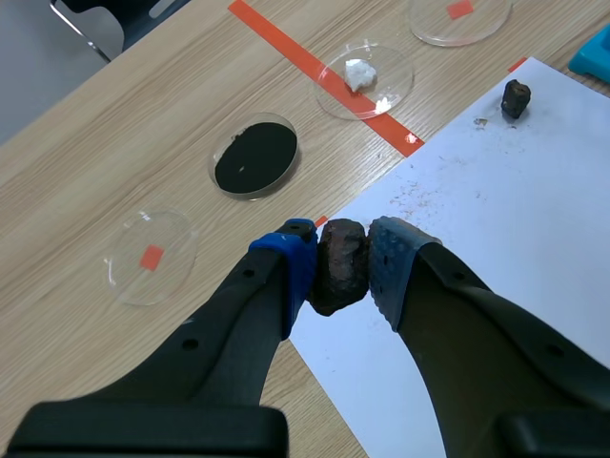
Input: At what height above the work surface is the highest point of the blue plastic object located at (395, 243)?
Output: 16.0 cm
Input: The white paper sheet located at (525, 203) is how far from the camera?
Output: 26.6 cm
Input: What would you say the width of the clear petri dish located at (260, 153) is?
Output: 8.9 cm
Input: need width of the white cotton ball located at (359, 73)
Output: 2.8 cm
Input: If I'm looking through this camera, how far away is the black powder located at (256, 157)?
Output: 34.9 cm
